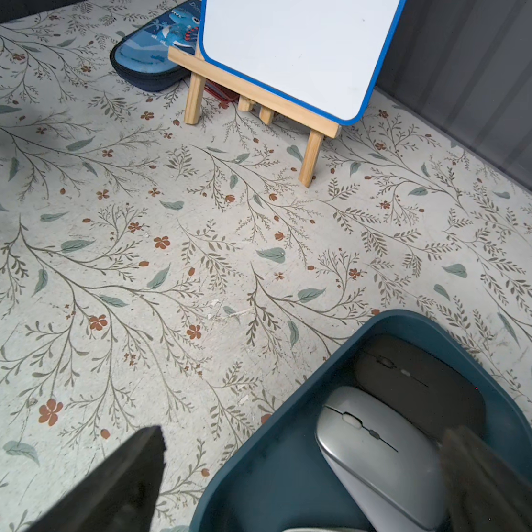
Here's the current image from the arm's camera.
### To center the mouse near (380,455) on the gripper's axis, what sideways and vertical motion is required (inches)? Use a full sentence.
To face the mouse near (380,455) head-on, the hand should translate 2.1 inches right and 5.4 inches down.

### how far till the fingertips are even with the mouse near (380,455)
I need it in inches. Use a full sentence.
The along-axis distance from the fingertips to the mouse near (380,455) works out to 3.5 inches.

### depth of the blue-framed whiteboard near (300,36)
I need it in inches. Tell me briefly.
The camera depth at the blue-framed whiteboard is 13.2 inches.

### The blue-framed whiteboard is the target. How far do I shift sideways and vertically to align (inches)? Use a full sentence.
The gripper is lined up with the blue-framed whiteboard once it moves 0.4 inches left and 5.3 inches up.

